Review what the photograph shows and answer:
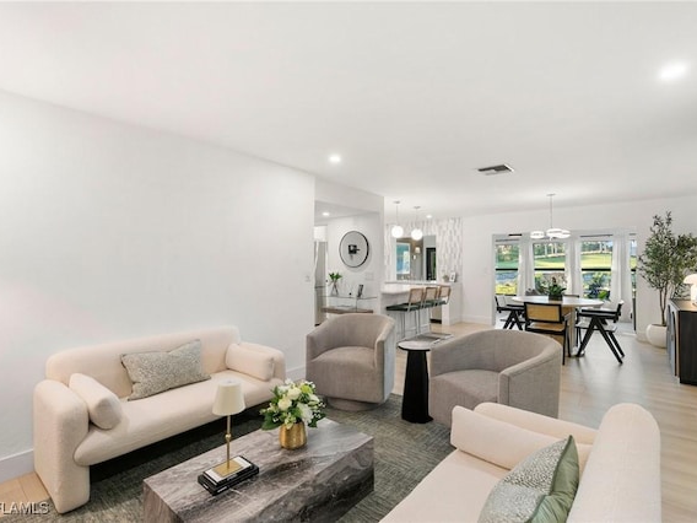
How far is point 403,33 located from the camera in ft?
6.04

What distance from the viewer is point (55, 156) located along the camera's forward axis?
2.69 metres

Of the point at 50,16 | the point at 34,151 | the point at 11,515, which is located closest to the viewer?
the point at 50,16

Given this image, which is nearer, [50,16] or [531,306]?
[50,16]

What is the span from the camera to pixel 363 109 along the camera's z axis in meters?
2.74

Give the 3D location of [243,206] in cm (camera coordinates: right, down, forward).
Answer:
(-108, -56, 387)

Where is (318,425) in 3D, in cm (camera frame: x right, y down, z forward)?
(-19, 104, 237)

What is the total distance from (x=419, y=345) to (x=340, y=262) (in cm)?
380

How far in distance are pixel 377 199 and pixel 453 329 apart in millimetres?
3355

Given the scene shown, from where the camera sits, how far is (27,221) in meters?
2.57

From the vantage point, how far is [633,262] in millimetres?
8867

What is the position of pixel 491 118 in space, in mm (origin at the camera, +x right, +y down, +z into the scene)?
(1111, -1108, 2865)

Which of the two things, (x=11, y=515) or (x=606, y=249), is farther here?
(x=606, y=249)

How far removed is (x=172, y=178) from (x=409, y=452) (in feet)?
9.72

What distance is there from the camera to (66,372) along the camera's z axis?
2576 mm

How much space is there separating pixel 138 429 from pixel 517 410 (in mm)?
2209

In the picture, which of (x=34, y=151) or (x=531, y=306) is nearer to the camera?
(x=34, y=151)

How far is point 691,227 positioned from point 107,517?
8112mm

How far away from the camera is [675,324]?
427cm

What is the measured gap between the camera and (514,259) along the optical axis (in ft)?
34.5

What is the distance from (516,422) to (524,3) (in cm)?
193

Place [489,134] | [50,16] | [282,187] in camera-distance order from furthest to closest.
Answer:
[282,187] > [489,134] > [50,16]

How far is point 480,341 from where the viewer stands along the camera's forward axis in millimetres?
3118
